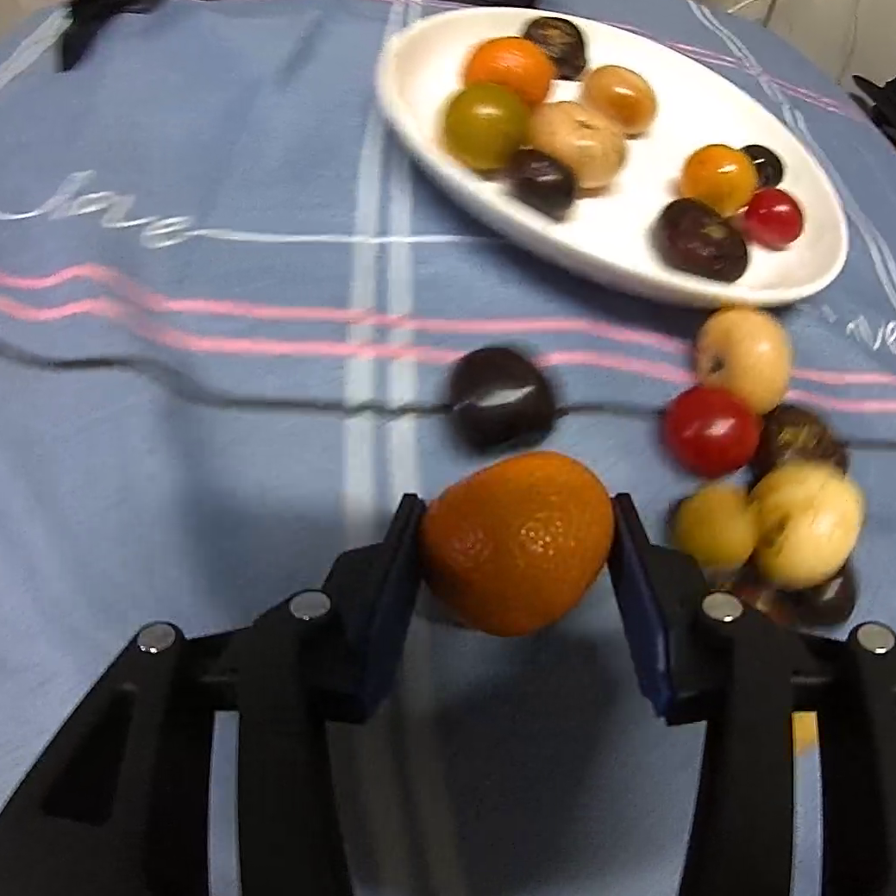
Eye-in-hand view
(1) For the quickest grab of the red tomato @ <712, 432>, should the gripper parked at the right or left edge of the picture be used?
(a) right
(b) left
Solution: (a)
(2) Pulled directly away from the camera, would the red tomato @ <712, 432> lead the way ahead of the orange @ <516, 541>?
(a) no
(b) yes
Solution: (b)
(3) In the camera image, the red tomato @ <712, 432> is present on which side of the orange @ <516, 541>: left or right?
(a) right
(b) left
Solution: (a)
